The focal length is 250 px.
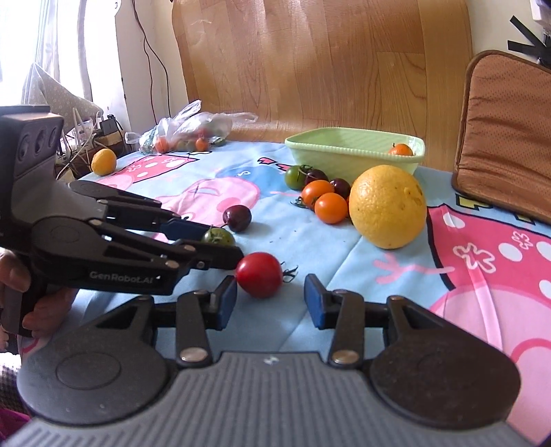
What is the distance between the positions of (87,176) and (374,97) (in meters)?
0.685

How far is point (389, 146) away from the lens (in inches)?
14.63

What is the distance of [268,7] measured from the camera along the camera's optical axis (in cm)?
42.2

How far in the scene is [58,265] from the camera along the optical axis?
0.090 m

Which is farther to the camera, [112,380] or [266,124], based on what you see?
[266,124]

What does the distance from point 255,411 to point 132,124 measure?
3.049 ft

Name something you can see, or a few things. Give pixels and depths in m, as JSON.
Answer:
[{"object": "red tomato", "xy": [259, 274], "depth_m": 0.141}]

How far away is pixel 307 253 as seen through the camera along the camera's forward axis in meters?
0.202

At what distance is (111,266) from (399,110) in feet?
1.609

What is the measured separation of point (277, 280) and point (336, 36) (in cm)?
46.2

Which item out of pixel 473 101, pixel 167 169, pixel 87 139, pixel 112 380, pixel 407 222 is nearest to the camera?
pixel 112 380

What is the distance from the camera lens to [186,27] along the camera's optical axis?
57.1 cm

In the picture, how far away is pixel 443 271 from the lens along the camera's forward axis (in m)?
0.159

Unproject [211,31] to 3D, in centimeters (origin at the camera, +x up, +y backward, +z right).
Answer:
(50.8, -54.1, -15.4)

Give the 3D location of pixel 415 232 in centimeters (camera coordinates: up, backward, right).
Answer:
(-0.9, -17.0, 10.9)

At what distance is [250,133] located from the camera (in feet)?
1.959

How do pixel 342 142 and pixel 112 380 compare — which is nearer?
pixel 112 380

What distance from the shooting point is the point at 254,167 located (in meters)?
0.400
